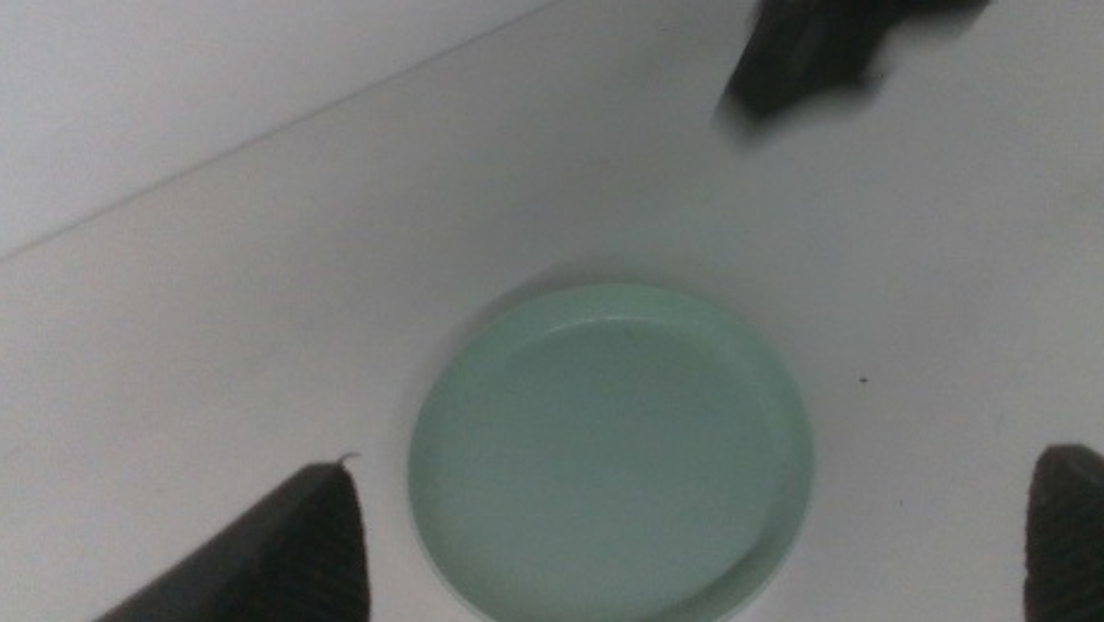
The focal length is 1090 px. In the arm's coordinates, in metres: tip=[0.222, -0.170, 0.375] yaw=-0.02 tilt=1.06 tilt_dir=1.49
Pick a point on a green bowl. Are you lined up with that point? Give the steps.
Green bowl: at (615, 459)
Where the gripper would land, going straight down: below the image
Offset right in the image ~ 0.007 m
Offset up in the image ~ 0.214 m
Image right, in the arm's axes = (cos(yaw), sin(yaw)) = (cos(-0.02), sin(-0.02)) = (1.000, -0.020)
Image up, in the arm's axes = (-sin(yaw), cos(yaw)) = (0.020, 1.000)
Move = offset right * image right + offset up * image up = 0.007 * (1.000, -0.020) + 0.214 * (0.020, 1.000) = (0.011, 0.214) m
Goal = tip + move = (0.222, -0.170) + (0.011, 0.214) = (0.233, 0.044) m
Distance to move = sqrt(0.011**2 + 0.214**2) = 0.214 m
Lined up (within 0.02 m)? 0.214 >= 0.02, so no
